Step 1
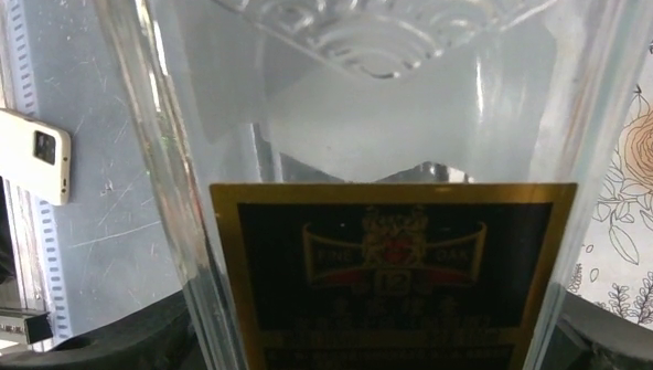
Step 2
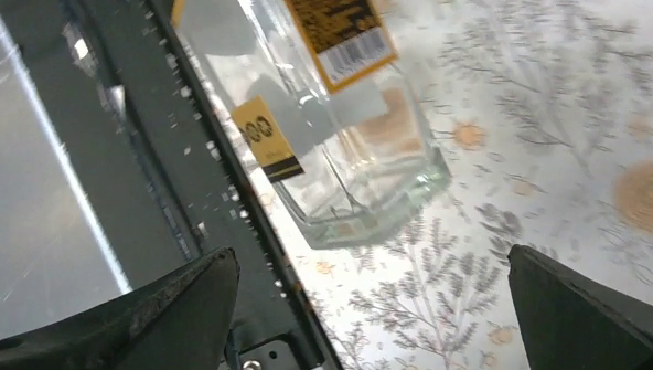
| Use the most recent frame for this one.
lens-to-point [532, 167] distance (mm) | 292 |
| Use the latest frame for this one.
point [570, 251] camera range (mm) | 288 |
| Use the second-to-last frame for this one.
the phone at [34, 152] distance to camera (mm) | 552 |
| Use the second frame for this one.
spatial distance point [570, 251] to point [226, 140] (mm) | 250 |
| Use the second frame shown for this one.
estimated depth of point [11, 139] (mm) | 419 |
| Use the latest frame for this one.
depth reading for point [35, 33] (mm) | 401 |
